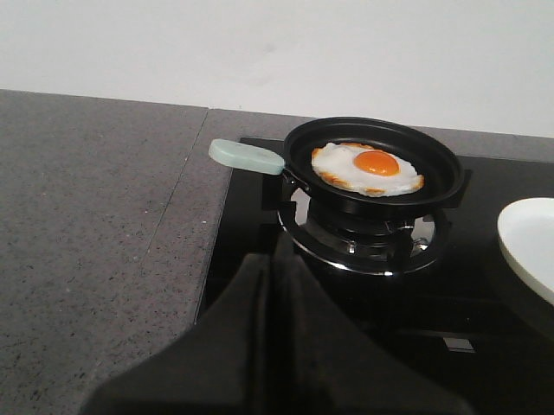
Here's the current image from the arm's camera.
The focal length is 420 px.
* **spatial distance the pale green handle at pixel (246, 156) to the spot at (331, 364):** 10.5 in
* **the spot at (139, 81) distance from lens:** 26.3 in
* **distance camera to the black frying pan at pixel (433, 160):** 17.4 in
* **distant one of the pale green handle at pixel (246, 156), the fried egg at pixel (366, 169):** the fried egg
* **depth reading for the spot at (523, 54):** 24.7 in
